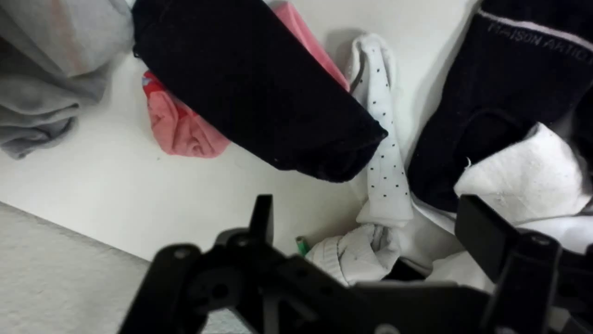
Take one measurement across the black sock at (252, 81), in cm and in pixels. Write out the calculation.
Physical span ≈ 7.6 cm
Edges: (215, 127), (291, 33)
Apparent span = √((291 - 215)² + (127 - 33)²) = 121 px
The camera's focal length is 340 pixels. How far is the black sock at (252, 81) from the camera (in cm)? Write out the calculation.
Distance = focal length × physical span / apparent span = 340 × 7.6 / 121 = 21.4 cm
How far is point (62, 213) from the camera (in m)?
0.312
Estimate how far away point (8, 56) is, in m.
0.203
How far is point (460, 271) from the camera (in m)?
0.255
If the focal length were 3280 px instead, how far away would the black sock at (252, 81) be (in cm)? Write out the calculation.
Distance = focal length × physical span / apparent span = 3280 × 7.6 / 121 = 206.0 cm
